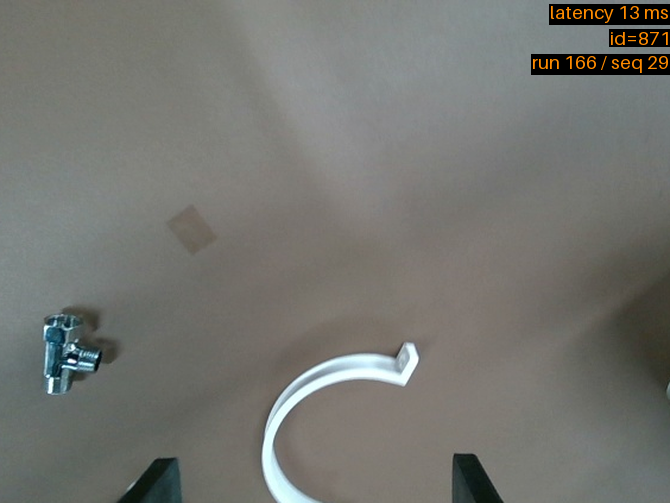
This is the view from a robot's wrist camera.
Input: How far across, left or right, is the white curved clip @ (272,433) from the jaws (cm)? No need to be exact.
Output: 5 to the left
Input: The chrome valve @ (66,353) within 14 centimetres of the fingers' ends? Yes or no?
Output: No
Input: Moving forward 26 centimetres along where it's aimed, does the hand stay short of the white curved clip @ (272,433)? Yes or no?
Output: No
